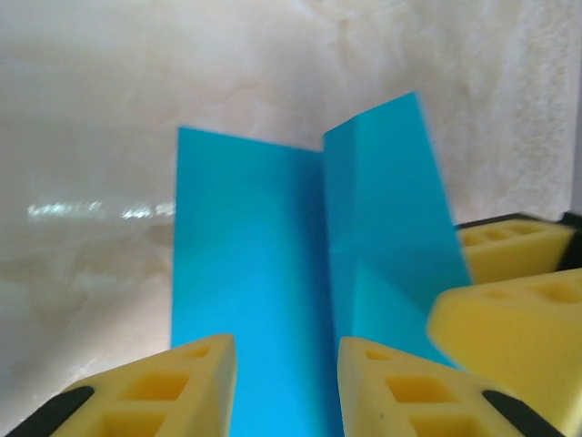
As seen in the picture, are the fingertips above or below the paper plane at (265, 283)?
Below

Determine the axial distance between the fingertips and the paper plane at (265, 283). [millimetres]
About 45 mm

